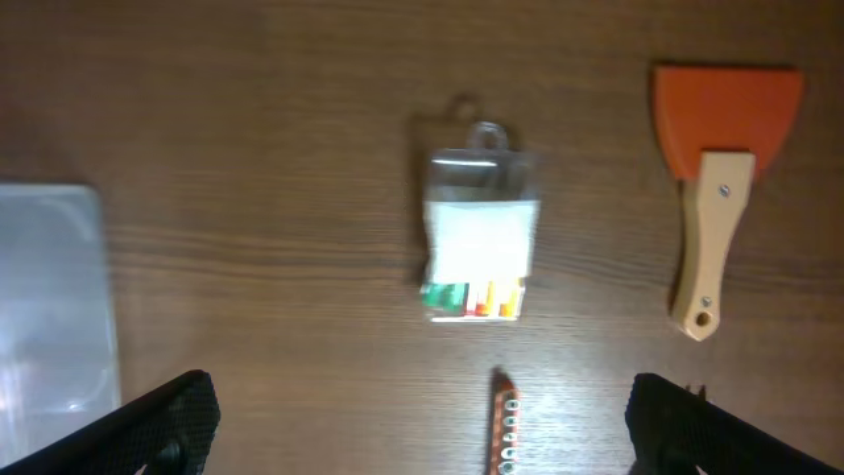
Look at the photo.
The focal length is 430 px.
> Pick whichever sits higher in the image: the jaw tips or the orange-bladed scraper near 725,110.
In the image, the orange-bladed scraper near 725,110 appears higher than the jaw tips.
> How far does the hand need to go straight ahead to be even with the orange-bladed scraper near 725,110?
The orange-bladed scraper near 725,110: 21.6 centimetres.
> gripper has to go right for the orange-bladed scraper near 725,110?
yep
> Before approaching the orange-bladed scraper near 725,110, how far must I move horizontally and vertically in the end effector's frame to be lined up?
Go 20.0 centimetres to the right and 3.1 centimetres up.
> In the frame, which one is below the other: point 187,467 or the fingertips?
In the frame, point 187,467 is below the fingertips.
